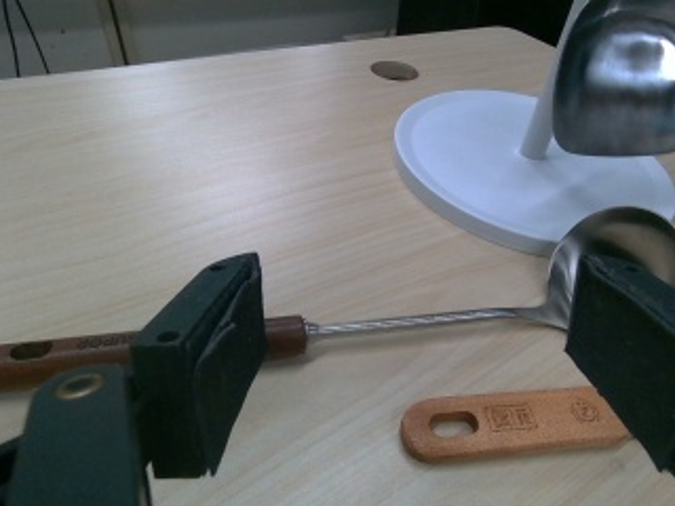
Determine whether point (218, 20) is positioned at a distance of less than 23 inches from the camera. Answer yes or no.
No.
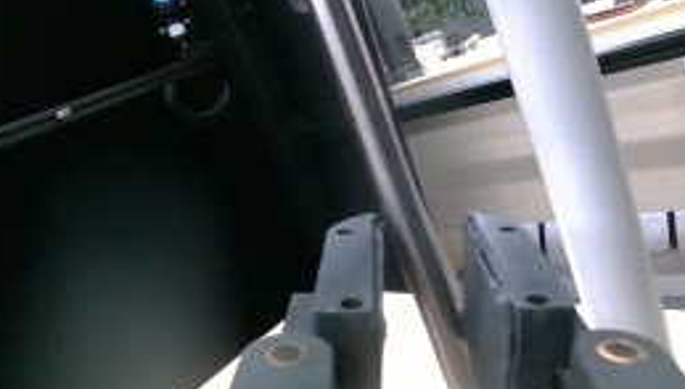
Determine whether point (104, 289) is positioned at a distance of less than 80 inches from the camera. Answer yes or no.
Yes.
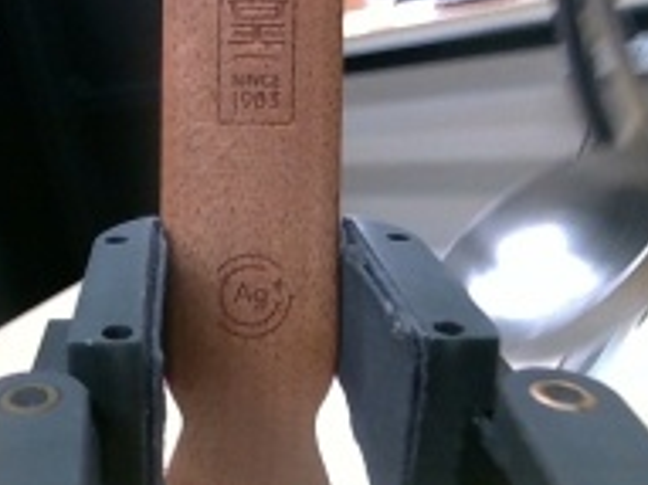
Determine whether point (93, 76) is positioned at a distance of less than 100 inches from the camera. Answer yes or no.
Yes.
